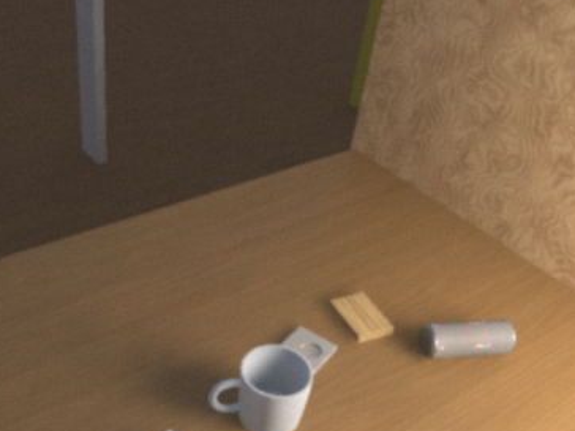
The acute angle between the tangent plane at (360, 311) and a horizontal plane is 0 degrees.
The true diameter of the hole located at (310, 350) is 0.032 meters.
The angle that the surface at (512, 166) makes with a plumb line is 0 degrees.
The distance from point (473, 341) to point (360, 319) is 0.166 meters.
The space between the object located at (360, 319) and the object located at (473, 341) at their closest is 0.038 meters.
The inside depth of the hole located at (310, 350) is 0.005 meters.
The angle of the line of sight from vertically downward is 57 degrees.
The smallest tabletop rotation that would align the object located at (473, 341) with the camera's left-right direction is 14 degrees.
